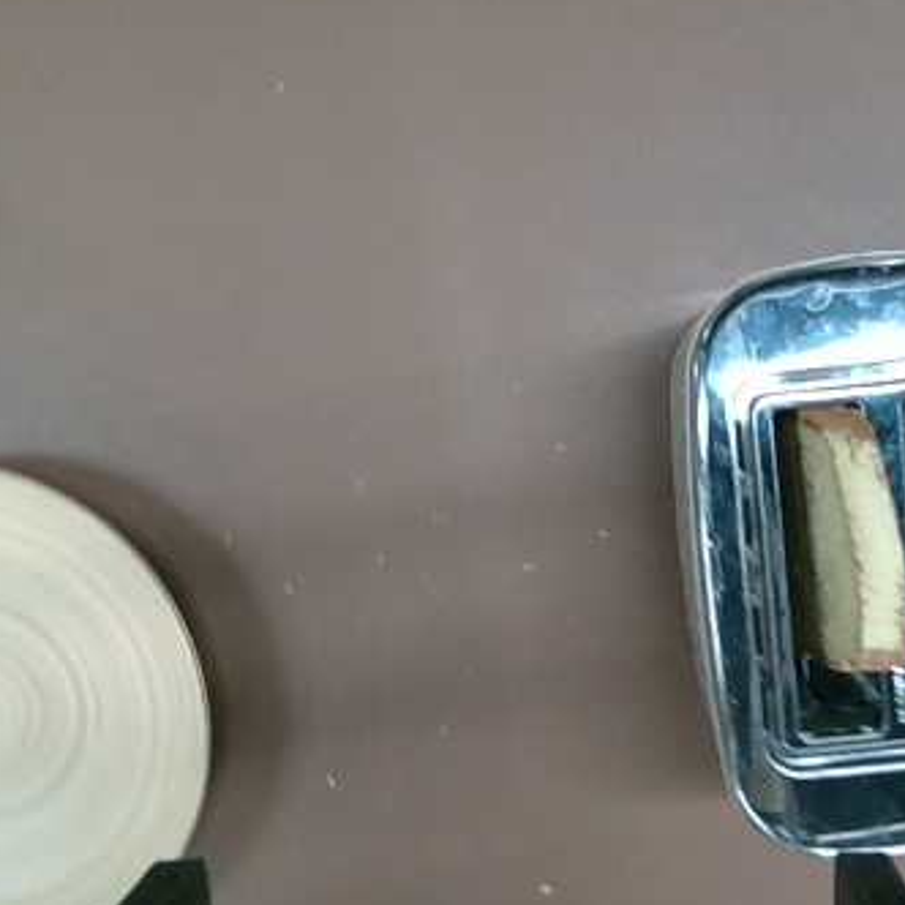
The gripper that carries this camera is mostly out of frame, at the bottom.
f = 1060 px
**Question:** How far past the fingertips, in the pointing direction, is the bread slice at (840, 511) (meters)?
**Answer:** 0.226 m or so.

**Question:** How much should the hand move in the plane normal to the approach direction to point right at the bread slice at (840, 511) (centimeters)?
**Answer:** It's 10.3 cm to the right and 2.6 cm up in the gripper's frame.

